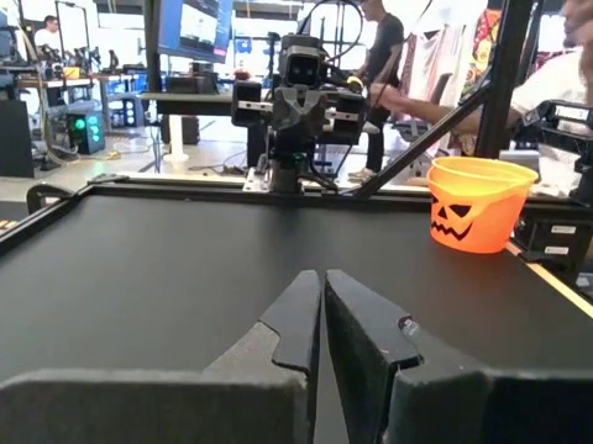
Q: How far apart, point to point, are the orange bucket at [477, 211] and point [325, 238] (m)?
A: 0.218 m
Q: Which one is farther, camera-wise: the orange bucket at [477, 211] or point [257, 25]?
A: Point [257, 25]
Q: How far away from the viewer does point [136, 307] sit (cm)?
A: 40.7 cm
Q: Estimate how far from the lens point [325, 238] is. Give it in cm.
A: 61.1 cm
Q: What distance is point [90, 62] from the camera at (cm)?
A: 495.1 cm
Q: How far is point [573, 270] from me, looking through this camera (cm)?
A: 80.7 cm
